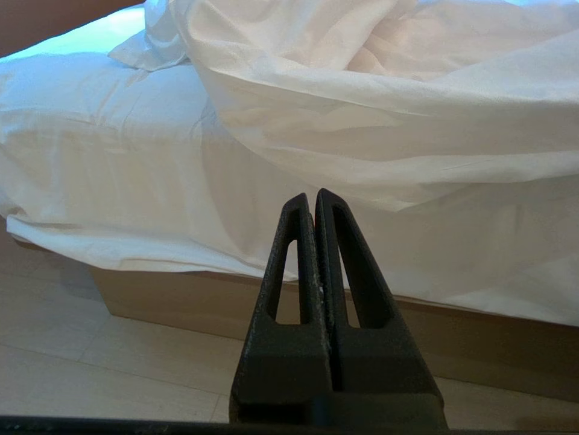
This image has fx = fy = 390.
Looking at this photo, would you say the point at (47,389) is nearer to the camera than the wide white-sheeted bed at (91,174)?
no
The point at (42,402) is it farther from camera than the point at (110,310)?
no
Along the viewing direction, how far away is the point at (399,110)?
It's about 26.8 cm away.
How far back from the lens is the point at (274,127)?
31.5 cm.
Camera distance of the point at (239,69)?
Estimated at 28.8 cm.
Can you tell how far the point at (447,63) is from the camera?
About 47.2 cm.
